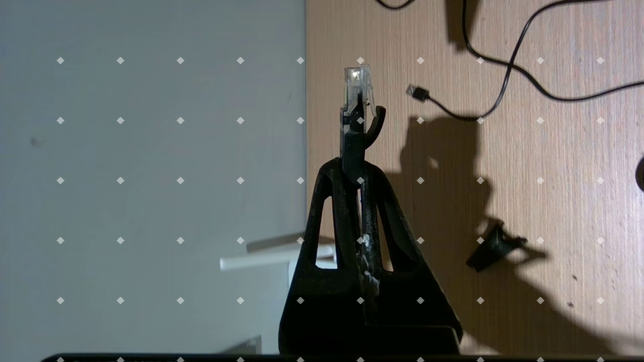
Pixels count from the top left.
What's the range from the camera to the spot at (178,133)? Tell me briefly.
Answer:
Looks like 17 inches.
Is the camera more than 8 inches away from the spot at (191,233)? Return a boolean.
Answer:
True
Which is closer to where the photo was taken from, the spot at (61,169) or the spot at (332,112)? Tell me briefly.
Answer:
Should be the spot at (61,169).
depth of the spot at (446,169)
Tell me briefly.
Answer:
Its depth is about 16 inches.
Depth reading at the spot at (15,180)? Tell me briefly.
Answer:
Approximately 12 inches.
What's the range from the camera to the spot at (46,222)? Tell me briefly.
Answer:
About 13 inches.
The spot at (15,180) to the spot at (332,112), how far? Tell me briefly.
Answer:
Approximately 16 inches.
